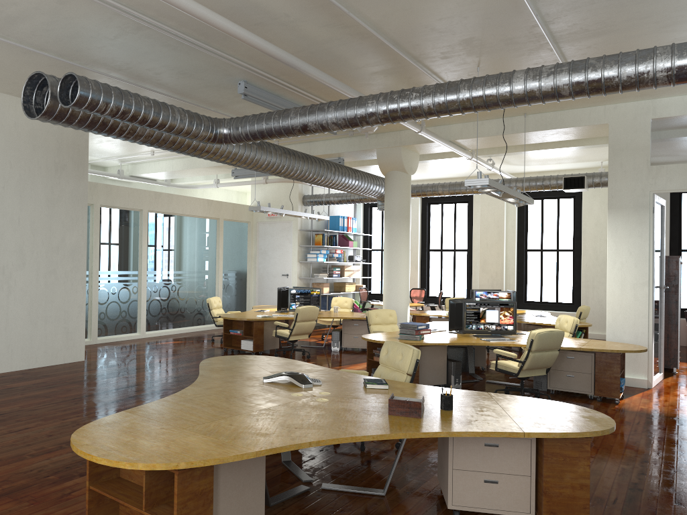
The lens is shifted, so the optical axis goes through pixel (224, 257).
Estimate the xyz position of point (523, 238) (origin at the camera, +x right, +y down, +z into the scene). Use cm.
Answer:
(838, -54, 1668)

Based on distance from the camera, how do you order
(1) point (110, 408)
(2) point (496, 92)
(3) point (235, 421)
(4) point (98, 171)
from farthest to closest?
(4) point (98, 171)
(1) point (110, 408)
(2) point (496, 92)
(3) point (235, 421)

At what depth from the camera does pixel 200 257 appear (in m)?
15.8

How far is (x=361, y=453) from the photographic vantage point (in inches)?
225

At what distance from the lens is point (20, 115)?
9.67 meters

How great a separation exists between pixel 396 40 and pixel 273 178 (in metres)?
10.3

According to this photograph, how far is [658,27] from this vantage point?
6422 mm

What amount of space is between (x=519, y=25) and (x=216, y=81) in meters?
3.96

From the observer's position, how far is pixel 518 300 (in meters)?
16.7

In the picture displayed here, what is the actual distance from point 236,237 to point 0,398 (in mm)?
10205

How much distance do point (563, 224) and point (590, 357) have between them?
53.9 ft

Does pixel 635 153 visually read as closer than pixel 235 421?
No

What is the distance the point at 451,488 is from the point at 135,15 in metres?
5.39

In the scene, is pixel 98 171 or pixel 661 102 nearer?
pixel 661 102

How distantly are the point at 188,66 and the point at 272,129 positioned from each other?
1601 millimetres

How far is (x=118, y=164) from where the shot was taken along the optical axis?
1622 centimetres

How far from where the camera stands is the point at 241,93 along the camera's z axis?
28.0ft

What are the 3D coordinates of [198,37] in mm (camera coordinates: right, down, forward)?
(-308, -2568, 6931)

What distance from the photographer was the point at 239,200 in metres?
21.9

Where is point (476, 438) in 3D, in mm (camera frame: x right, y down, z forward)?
(1796, 1288, 4239)

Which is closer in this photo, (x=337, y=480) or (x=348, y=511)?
(x=348, y=511)

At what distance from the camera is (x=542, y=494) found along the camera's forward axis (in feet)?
13.3

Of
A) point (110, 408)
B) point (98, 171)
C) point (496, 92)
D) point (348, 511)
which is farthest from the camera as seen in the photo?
point (98, 171)
